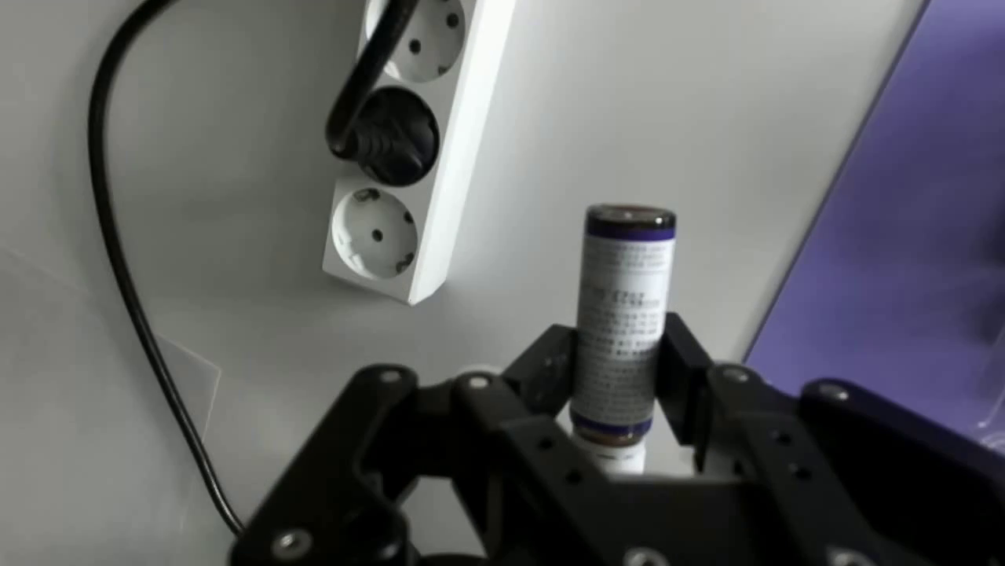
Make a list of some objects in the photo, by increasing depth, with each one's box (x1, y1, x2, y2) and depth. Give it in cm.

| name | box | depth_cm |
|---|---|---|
| black power cable | [87, 0, 418, 535] | 19.6 |
| purple sheet | [747, 0, 1005, 447] | 23.4 |
| white power strip | [323, 0, 516, 304] | 25.7 |
| clear plastic sheet | [0, 248, 220, 566] | 39.9 |

